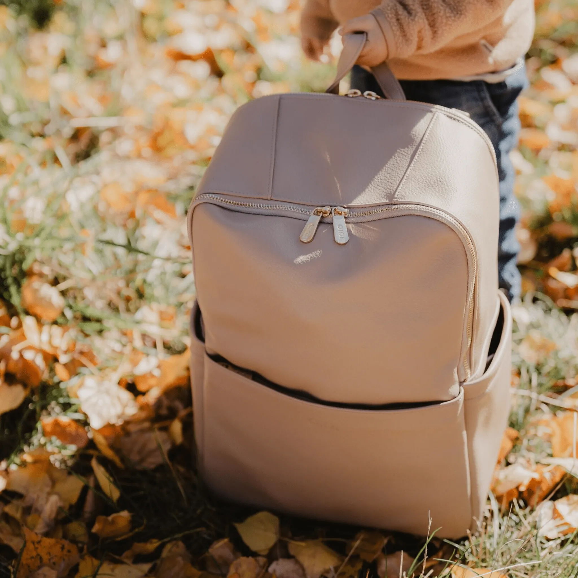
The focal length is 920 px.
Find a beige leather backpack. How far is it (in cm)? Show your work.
Location: (351, 311)
Opposite edges: (348, 37), (362, 523)
Size in the image = √((362 − 348)² + (523 − 37)²) = 486 px
Physical size ≈ 44.0 cm
Depth = focal length × physical size ÷ size in the image = 920 × 44.0 ÷ 486 = 83.3 cm
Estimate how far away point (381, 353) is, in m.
0.814
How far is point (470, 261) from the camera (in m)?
0.784
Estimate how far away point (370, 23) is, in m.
0.839
